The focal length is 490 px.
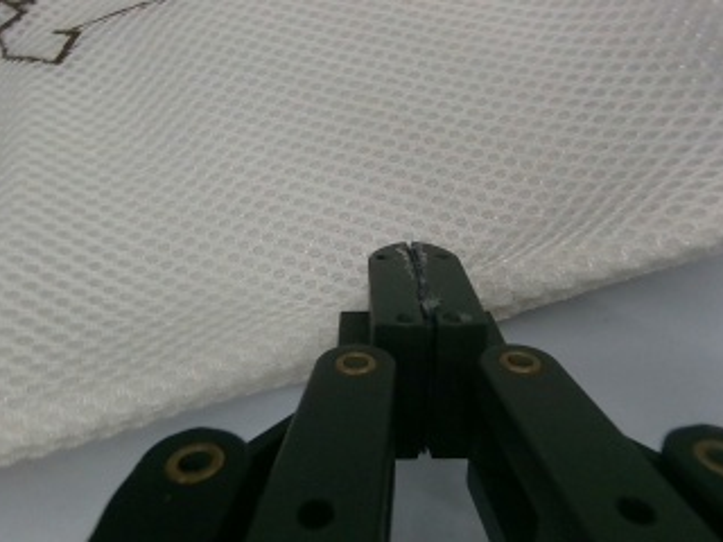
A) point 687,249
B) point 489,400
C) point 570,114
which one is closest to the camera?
point 489,400

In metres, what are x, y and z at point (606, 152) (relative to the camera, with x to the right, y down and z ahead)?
(0.056, -0.027, 0.109)

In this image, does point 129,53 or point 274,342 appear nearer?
point 274,342

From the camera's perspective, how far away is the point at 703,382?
0.113m

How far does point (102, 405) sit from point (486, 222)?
0.091 m

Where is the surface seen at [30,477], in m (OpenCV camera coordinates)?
(-0.071, 0.044, 0.107)

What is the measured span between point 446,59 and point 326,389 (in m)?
0.105

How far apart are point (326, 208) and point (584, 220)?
0.192 feet

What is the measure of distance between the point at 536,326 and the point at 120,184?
0.376ft

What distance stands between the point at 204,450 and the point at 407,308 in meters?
0.038

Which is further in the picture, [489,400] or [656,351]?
[656,351]

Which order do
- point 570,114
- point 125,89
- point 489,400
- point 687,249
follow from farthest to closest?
1. point 125,89
2. point 570,114
3. point 687,249
4. point 489,400

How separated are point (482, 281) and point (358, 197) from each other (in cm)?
3.8

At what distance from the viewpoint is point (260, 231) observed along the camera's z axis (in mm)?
119

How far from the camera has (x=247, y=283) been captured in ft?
0.369

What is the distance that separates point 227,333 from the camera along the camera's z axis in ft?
0.345

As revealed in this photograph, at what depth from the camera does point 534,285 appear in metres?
0.098

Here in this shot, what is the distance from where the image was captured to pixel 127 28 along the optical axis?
167 mm

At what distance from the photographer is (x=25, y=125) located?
0.152 m

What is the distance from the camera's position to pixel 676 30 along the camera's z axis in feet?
0.377

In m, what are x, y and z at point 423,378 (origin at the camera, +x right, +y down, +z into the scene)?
(0.010, 0.017, 0.079)

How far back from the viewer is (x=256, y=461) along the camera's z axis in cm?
6.2

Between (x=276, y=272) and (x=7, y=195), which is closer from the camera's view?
(x=276, y=272)
